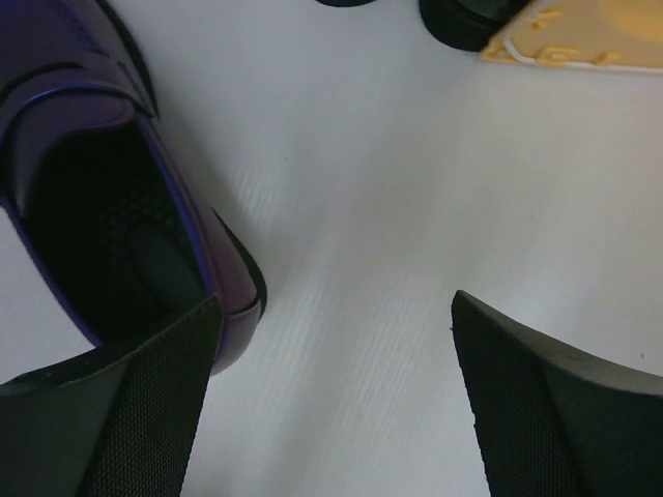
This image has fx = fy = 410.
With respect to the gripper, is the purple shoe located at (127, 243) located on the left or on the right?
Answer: left
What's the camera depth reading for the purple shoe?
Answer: 0.231 m
